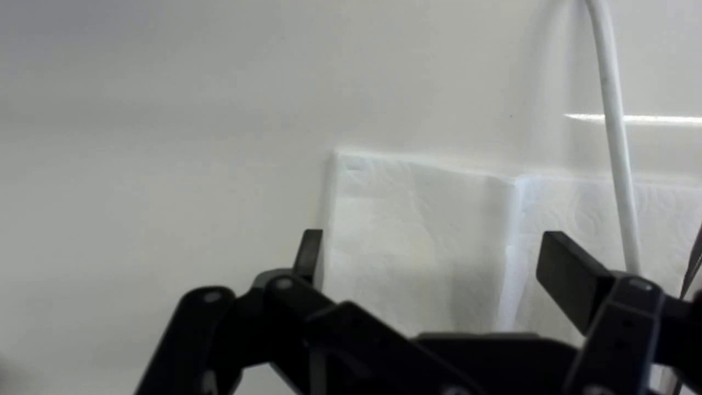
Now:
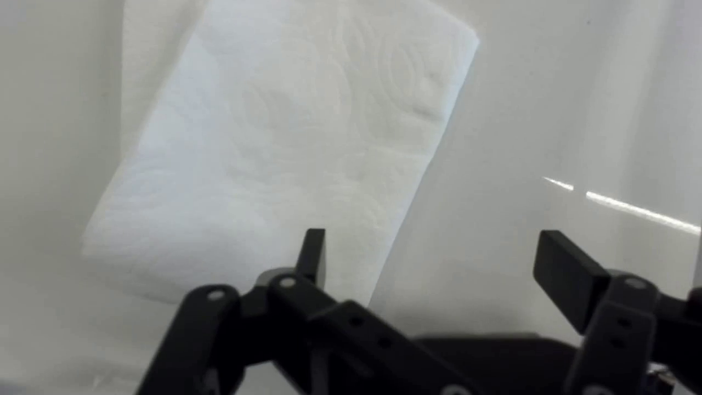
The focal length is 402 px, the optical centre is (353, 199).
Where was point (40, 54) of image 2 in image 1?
[141, 244]
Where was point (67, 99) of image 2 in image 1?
[165, 266]
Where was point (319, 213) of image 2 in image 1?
[351, 293]
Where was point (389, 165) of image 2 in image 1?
[391, 250]
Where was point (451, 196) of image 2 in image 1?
[443, 258]
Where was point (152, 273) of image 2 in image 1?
hidden
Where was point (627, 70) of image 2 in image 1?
[549, 139]
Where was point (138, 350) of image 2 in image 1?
out of view
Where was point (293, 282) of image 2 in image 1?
on the gripper
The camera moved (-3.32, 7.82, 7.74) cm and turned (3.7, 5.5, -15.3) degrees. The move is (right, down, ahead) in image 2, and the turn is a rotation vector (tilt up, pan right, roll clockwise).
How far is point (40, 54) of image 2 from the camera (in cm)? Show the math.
In image 1: (141, 244)
Lens distortion: small
Corrected for the turn = (141, 244) rotated by (-3.7, -5.5, 15.3) degrees = (80, 207)
Parallax in y = 207 - 54 = 153 px
Pixels from centre = 207 - 199 = 8 px
Depth = (focal length * move down - pixels from centre * move ahead) / parallax = (402 * 7.82 - 8 * 7.74) / 153 = (3143.64 - 61.92) / 153 = 3081.72 / 153 = 20.1 cm
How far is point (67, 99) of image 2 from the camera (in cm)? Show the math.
In image 1: (165, 266)
Lens distortion: small
Corrected for the turn = (165, 266) rotated by (-3.7, -5.5, 15.3) degrees = (98, 236)
Parallax in y = 236 - 99 = 137 px
Pixels from centre = 236 - 199 = 37 px
Depth = (focal length * move down - pixels from centre * move ahead) / parallax = (402 * 7.82 - 37 * 7.74) / 137 = (3143.64 - 286.38) / 137 = 2857.26 / 137 = 20.9 cm
